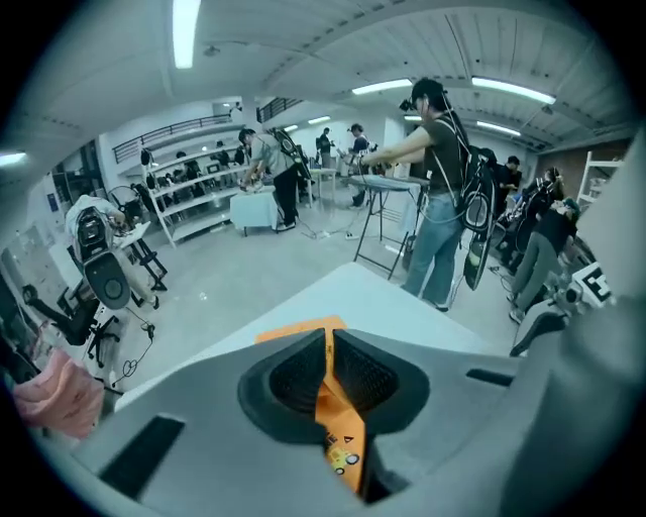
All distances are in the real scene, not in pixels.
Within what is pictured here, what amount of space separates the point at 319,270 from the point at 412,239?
1.09m

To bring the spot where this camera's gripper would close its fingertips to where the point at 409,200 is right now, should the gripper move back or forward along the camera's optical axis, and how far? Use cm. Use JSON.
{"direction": "forward", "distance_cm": 80.9}

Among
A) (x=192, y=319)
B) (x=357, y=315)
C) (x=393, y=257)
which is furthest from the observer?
(x=393, y=257)

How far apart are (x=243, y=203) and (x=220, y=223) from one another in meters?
1.28

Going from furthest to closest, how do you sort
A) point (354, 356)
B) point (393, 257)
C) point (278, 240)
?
1. point (278, 240)
2. point (393, 257)
3. point (354, 356)

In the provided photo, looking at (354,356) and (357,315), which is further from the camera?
(357,315)

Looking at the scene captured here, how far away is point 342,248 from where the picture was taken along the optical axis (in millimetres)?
1972

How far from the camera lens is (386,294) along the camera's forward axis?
1.244 ft

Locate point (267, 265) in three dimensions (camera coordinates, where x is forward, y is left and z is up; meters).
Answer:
(1.730, 0.693, -0.115)

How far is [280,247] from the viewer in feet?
6.58

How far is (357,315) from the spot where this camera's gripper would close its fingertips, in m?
0.25

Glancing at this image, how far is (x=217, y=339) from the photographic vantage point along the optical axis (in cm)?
99.3

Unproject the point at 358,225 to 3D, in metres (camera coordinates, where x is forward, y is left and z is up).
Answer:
(2.465, -0.532, 0.492)

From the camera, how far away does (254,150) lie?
1574mm

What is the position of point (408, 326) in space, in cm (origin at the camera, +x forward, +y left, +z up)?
(30.0, -18.3, -16.0)

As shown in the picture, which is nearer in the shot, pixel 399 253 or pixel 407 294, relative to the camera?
pixel 407 294

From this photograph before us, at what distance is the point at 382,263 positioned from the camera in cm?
171.0

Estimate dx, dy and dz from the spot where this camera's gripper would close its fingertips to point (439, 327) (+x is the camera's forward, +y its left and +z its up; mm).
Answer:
(176, -253, -114)

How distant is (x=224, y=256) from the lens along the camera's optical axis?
1871 millimetres

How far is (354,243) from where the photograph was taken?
81.37 inches

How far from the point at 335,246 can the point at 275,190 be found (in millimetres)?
1196

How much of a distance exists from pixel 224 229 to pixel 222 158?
1.30 metres

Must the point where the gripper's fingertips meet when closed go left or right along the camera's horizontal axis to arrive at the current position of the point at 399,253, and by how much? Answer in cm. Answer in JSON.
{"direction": "right", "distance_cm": 67.7}

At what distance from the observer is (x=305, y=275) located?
62.50 inches

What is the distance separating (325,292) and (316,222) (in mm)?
2313

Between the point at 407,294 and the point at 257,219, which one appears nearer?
the point at 407,294

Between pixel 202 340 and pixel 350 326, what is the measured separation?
54.39 inches
